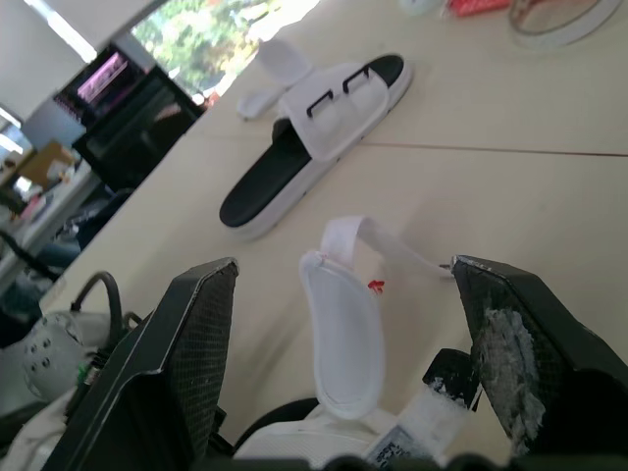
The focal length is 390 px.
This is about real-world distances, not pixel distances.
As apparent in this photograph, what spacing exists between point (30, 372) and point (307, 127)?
0.945ft

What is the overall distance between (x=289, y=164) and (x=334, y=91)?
83 mm

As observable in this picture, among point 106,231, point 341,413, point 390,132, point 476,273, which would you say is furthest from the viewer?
point 106,231

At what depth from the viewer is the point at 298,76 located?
17.03 inches

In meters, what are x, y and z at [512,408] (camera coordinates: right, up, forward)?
(0.037, -0.032, 0.071)

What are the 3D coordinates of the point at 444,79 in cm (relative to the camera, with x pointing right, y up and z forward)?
(12.7, 15.3, 37.5)

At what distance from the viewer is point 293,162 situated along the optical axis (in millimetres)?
391

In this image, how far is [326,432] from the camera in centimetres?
16.9

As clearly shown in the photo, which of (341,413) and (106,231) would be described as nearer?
(341,413)

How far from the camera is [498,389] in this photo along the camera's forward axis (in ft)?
0.247

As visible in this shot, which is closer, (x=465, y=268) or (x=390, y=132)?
(x=465, y=268)

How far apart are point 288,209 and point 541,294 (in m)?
0.321

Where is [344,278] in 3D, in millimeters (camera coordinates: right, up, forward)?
(13, -19, 174)

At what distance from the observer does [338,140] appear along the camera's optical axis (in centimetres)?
37.1

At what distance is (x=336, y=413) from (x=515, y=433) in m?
0.113

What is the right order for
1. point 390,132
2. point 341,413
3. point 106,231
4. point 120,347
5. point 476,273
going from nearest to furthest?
1. point 120,347
2. point 476,273
3. point 341,413
4. point 390,132
5. point 106,231

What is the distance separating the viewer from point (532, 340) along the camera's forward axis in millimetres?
65

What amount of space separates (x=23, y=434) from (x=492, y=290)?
22.5cm

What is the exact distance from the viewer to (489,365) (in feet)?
0.262

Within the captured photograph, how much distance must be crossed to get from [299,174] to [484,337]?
308 mm

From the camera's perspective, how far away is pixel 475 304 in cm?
8.9

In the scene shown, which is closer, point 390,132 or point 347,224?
point 347,224

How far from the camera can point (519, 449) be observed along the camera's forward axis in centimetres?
6.8
